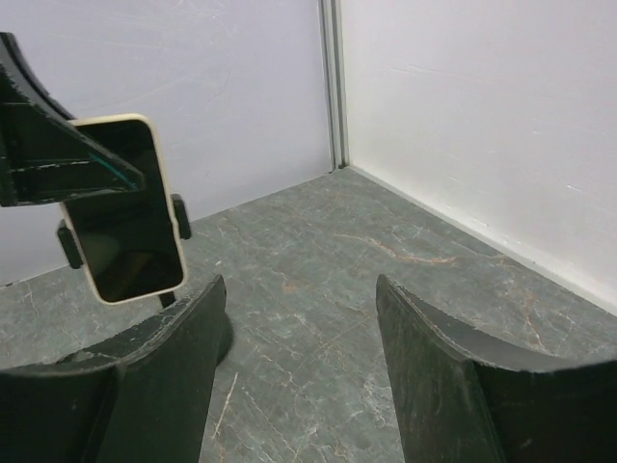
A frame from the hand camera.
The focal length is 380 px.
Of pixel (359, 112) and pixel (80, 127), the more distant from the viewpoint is pixel (359, 112).
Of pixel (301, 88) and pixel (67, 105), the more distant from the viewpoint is pixel (301, 88).
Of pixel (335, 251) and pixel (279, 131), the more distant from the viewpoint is pixel (279, 131).
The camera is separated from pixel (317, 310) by 449 millimetres.
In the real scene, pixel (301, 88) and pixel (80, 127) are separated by 546 millimetres, point to point.
